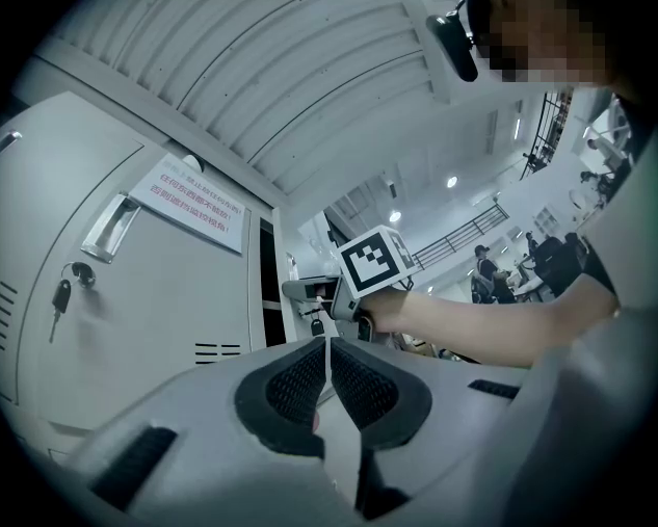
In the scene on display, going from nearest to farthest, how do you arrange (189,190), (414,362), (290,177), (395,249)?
(414,362) → (395,249) → (189,190) → (290,177)

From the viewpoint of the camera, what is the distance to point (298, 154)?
3.870 ft

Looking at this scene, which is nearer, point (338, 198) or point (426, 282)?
point (338, 198)

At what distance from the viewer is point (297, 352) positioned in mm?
83

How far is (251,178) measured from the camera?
107.2cm

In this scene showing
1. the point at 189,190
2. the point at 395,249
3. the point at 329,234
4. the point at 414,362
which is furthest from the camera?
the point at 329,234

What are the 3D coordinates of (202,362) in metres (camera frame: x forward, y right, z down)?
(0.138, -0.150, 0.119)

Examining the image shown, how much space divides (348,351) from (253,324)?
20.8 centimetres

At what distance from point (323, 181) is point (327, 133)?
0.415m

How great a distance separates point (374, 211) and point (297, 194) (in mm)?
3862

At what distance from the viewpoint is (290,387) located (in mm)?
64

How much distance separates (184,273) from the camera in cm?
16.8

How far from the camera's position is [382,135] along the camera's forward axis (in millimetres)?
1085

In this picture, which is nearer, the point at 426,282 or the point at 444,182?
the point at 444,182

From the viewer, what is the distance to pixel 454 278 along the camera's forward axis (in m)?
5.140

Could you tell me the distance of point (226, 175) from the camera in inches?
38.79

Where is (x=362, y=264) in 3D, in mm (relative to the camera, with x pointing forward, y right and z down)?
(170, 36, 1)

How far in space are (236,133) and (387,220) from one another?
509.1 cm

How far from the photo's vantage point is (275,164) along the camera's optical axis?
120.3 centimetres

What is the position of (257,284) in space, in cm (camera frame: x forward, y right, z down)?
(28.6, -13.8, 4.1)

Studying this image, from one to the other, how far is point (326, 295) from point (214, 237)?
0.714 feet

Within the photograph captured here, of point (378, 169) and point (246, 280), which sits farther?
point (378, 169)

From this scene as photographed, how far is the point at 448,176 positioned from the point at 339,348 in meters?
6.078
